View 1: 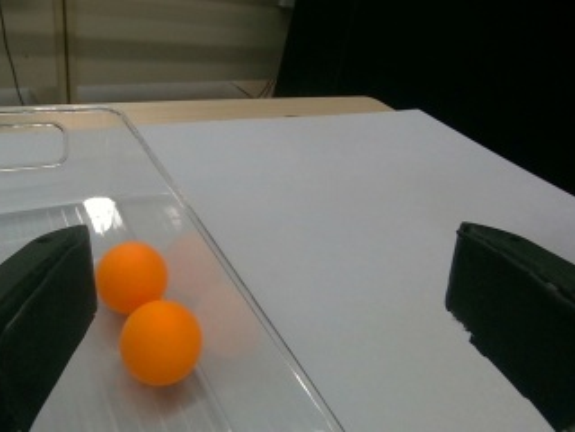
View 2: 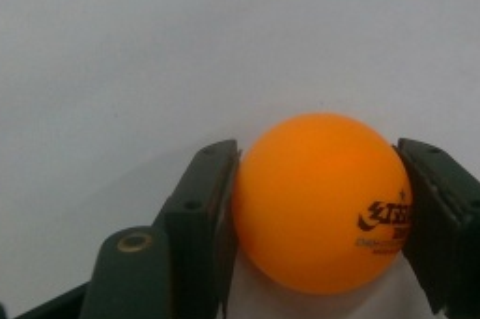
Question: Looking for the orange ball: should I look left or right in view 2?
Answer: right

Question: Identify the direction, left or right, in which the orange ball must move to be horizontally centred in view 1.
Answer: right

